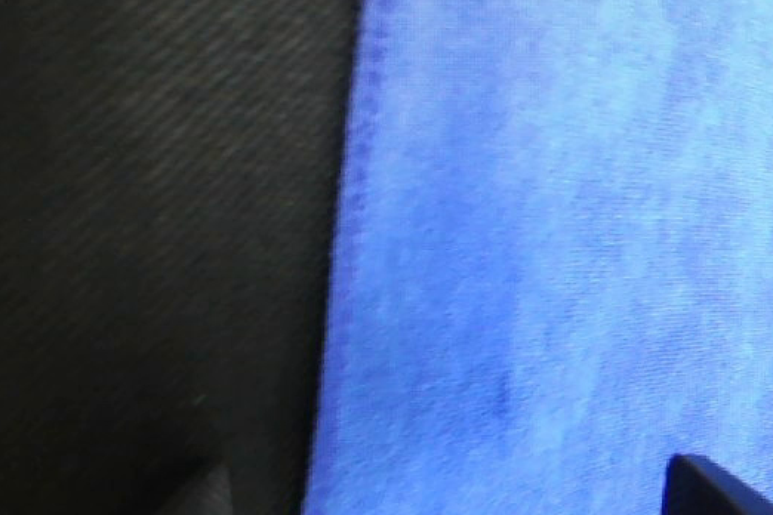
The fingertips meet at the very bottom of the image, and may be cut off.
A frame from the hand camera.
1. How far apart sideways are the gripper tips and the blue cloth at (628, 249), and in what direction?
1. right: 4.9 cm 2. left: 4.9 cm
1
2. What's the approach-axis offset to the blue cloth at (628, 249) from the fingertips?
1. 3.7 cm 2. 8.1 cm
2
